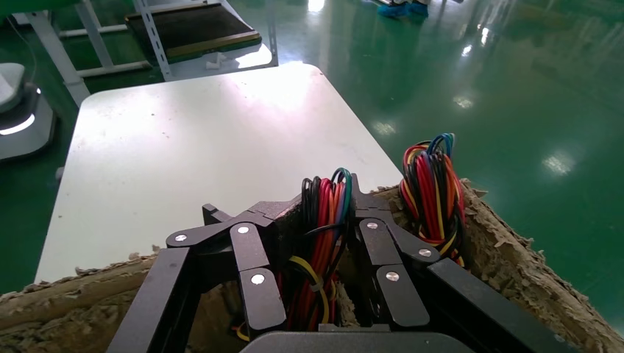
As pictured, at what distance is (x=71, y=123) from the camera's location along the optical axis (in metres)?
1.719

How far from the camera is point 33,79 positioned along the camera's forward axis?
2.054 meters

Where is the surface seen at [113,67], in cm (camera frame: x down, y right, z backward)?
(-73.7, -131.2, -207.9)

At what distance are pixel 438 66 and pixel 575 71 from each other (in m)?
1.021

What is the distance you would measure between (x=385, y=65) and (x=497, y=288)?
242.0 cm

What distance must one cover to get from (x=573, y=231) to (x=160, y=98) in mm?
1642

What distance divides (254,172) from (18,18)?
3217 millimetres

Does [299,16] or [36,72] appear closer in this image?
[36,72]

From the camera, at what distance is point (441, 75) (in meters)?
2.290

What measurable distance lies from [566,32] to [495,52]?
99.7 centimetres

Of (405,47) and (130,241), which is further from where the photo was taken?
(405,47)

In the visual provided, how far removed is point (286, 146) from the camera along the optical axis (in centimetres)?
65.6

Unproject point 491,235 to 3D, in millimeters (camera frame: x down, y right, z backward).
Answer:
(31, 98, -177)

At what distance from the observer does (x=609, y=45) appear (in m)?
2.745

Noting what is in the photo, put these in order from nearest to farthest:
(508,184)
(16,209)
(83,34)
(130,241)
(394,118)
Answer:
(130,241) < (16,209) < (508,184) < (394,118) < (83,34)

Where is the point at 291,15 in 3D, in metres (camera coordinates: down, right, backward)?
(-1.571, -0.227, -3.057)

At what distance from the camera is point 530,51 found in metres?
2.589

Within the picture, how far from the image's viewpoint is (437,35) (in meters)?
2.788

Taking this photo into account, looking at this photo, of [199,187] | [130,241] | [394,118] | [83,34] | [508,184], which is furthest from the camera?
[83,34]

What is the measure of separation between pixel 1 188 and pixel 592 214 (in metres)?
2.612

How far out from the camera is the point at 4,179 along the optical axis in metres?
1.432

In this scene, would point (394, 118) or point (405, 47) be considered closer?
point (394, 118)

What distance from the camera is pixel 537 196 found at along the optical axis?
1.495m
